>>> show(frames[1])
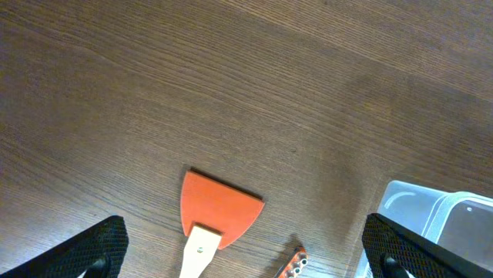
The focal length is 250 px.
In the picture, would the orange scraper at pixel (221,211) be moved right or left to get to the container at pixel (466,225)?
right
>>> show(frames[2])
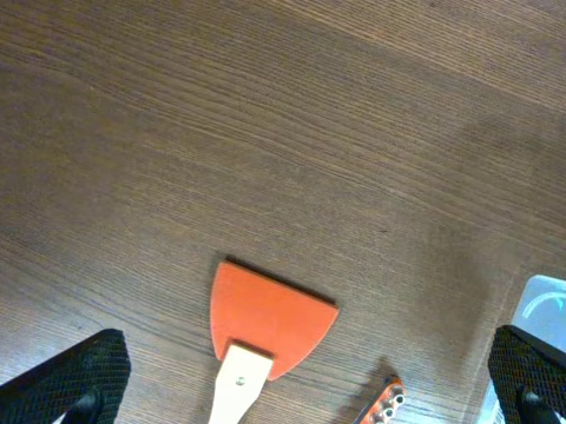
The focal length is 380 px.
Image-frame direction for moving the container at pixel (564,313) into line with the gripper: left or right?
left
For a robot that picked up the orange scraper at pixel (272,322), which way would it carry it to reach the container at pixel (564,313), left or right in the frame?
right
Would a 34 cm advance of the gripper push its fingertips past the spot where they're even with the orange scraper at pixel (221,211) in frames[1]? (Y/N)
Y
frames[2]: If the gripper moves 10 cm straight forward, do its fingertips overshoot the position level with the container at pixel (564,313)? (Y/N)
N
